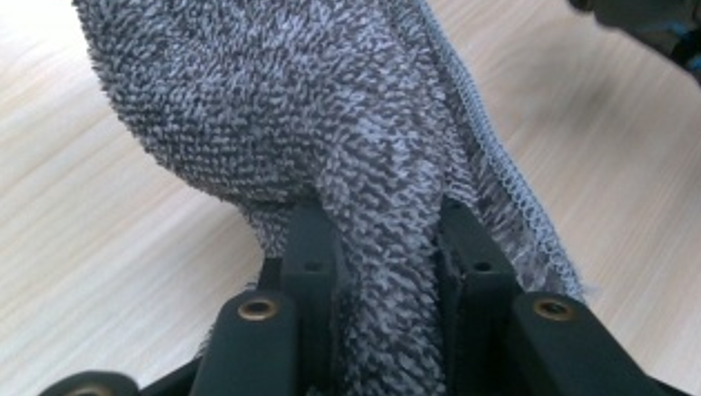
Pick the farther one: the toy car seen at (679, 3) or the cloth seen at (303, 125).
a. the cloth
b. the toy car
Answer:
b. the toy car
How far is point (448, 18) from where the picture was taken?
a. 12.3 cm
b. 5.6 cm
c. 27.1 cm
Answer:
c. 27.1 cm
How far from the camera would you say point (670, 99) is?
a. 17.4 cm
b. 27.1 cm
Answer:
b. 27.1 cm
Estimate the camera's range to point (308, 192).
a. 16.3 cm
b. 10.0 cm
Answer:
b. 10.0 cm
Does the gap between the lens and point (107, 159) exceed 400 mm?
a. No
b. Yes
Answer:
a. No
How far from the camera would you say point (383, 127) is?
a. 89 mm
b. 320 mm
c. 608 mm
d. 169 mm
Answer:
a. 89 mm
